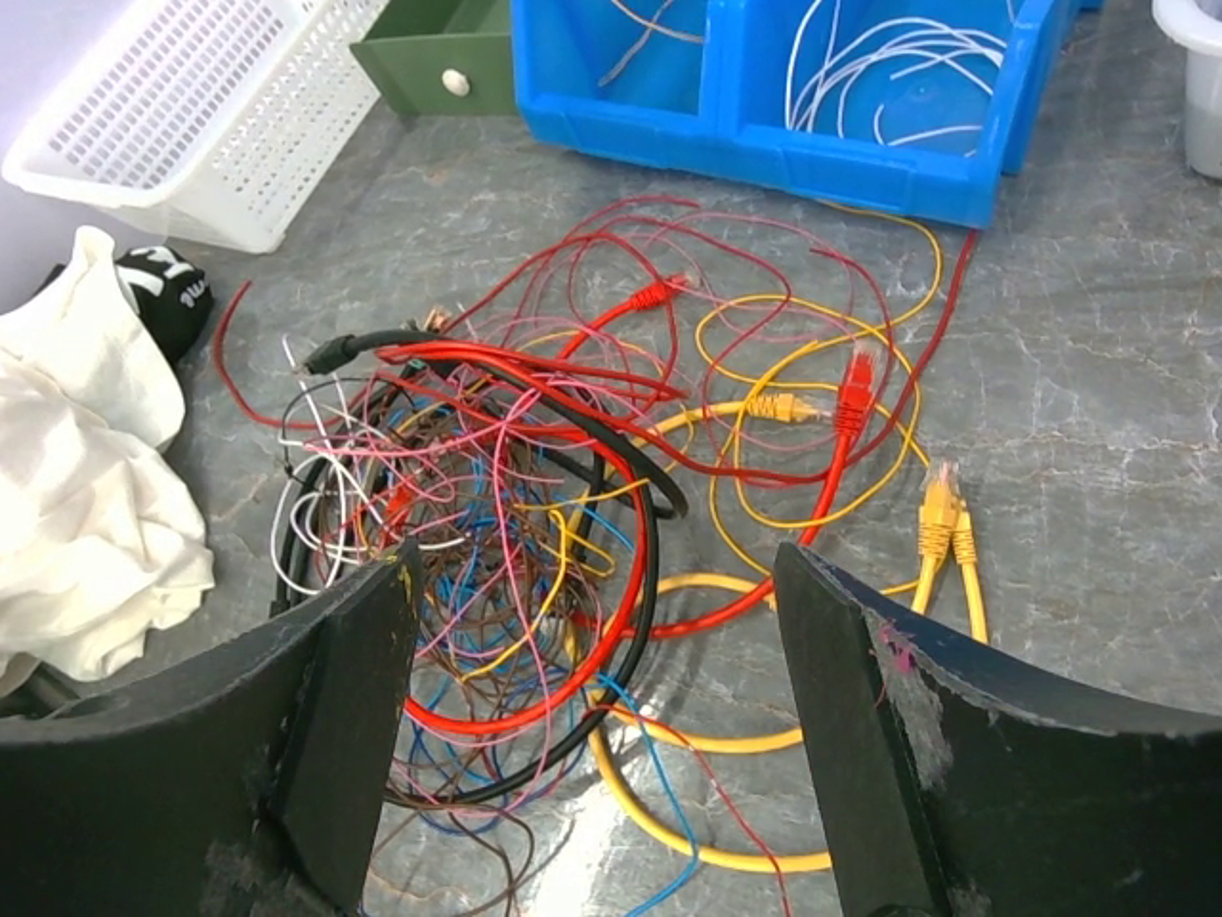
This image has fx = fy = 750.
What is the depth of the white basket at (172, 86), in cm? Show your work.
Physical size ~ 25.6 cm
Edge pixels: (70, 76), (353, 133)
Size in the image = sqrt((353 - 70)**2 + (133 - 76)**2) = 289 px
Depth = focal length * physical size / size in the image = 750 * 25.6 / 289 = 66.4 cm
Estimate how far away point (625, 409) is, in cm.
42.2
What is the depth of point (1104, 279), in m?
0.373
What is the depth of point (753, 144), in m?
0.416
